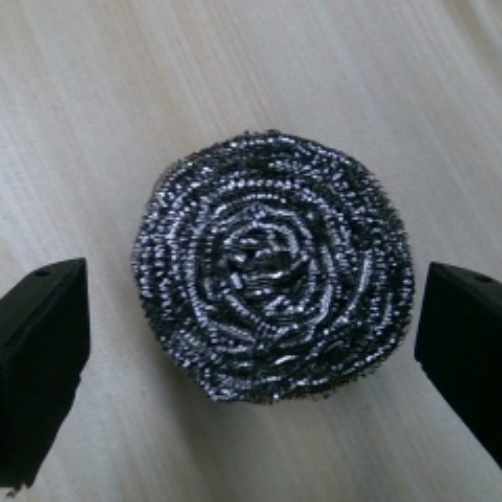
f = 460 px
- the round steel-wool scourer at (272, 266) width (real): 0.05 m
